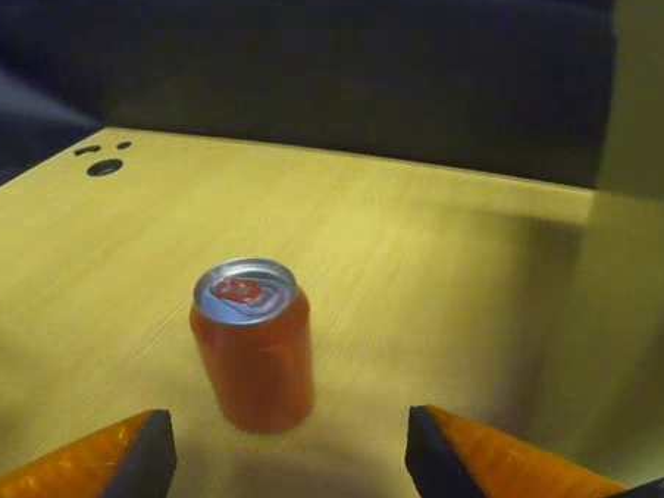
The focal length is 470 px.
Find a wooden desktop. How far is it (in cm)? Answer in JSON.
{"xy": [3, 323], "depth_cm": 37.1}
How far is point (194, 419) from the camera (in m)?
0.28
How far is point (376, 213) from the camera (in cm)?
47.2
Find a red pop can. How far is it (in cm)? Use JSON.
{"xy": [254, 344], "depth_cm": 21.5}
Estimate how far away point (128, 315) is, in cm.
37.3
